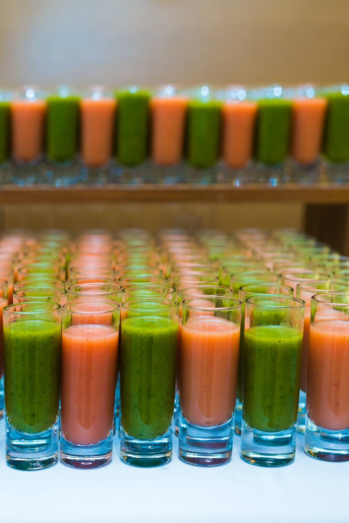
1. Camera distance of the glass rim at [211, 308] in inches? A rough figure will do. Tell me briefly.
Approximately 21 in.
2. Can you tell whether the orange smoothie shot at [88, 382] is broader than 0.6 in? Write 1 for yes and 0 for no.
1
3. How long is the orange smoothie shot at [88, 382], as best you can tell in inches? A rough figure will do. Tell me briefly.
Approximately 3 in.
